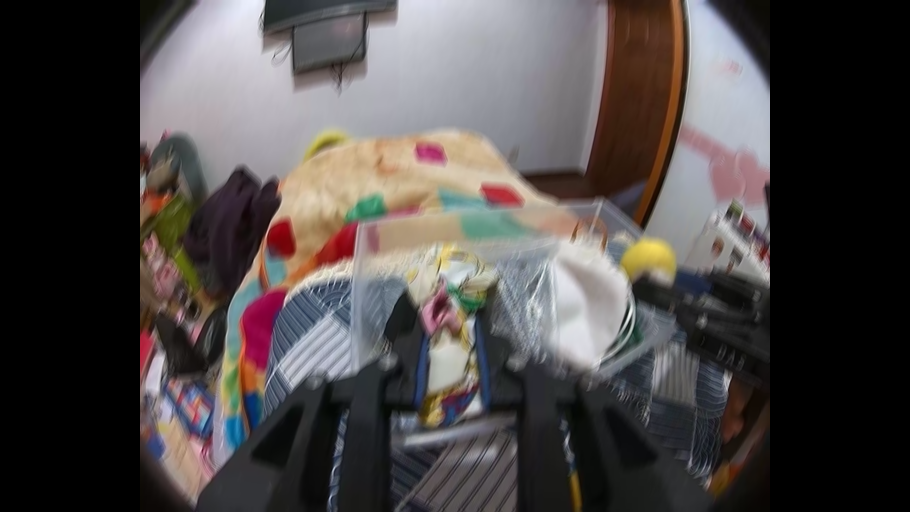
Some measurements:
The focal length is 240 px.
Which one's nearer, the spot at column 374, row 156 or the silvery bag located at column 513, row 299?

The silvery bag located at column 513, row 299

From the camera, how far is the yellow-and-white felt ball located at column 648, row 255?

13.0 cm

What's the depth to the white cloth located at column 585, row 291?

13.5 cm

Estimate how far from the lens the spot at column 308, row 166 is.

56.9 cm

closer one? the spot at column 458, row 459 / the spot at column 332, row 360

The spot at column 458, row 459

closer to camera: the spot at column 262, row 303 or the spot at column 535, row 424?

The spot at column 535, row 424

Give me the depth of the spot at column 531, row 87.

136.8 cm

